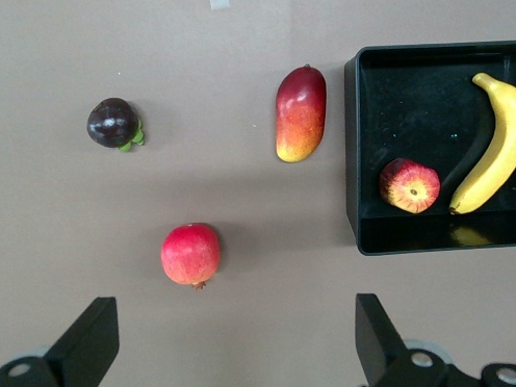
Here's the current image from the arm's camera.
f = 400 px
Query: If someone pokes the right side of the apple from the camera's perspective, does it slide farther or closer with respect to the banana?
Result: Farther
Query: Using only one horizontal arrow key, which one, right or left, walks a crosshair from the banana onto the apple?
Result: Left
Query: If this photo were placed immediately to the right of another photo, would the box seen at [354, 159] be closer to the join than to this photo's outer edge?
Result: No
